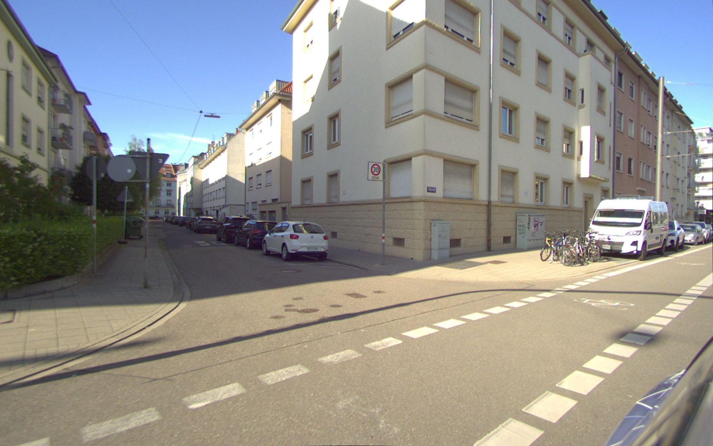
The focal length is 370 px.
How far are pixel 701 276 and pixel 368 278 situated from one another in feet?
29.1

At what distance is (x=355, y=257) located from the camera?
14079 millimetres

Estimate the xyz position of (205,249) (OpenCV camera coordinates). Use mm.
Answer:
(-6926, 1419, 17525)

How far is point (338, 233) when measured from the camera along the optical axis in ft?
62.5

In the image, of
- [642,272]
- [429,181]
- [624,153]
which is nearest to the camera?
[642,272]

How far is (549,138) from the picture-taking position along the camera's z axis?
2010 cm

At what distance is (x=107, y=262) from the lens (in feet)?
38.1

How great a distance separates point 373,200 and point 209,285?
8.88 metres

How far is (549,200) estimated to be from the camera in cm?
2011

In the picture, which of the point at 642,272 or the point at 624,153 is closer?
the point at 642,272

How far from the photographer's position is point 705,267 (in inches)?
458

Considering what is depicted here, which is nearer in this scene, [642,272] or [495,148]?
[642,272]

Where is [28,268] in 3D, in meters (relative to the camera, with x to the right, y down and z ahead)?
(-5.64, 0.84, 6.43)

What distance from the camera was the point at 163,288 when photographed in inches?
325

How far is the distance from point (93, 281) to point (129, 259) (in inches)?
184

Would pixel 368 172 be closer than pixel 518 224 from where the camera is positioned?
Yes

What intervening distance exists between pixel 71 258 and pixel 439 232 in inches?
417

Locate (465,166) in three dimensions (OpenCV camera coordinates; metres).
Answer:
(4.67, -2.06, 15.14)

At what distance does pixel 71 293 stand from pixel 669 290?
12.1 meters

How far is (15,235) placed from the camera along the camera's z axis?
20.8 ft

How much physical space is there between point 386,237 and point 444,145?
4.18 metres

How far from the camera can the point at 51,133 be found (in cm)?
2855

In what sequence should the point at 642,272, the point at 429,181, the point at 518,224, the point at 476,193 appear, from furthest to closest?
1. the point at 518,224
2. the point at 476,193
3. the point at 429,181
4. the point at 642,272
